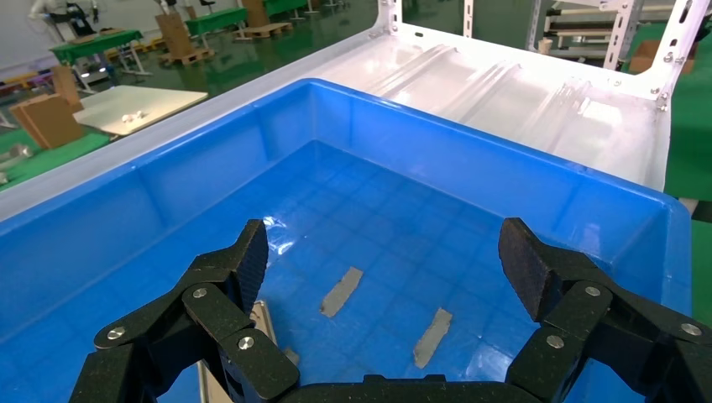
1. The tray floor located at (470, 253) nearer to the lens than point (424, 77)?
yes
